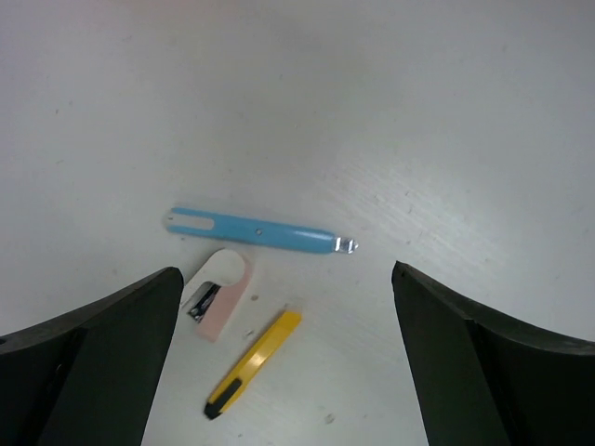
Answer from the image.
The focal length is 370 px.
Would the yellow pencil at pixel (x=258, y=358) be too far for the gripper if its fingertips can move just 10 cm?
Yes.

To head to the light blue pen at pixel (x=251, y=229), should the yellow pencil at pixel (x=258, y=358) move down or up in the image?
Up.

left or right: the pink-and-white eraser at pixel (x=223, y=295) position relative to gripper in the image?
Left.

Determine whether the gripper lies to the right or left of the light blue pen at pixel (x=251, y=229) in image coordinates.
Right.

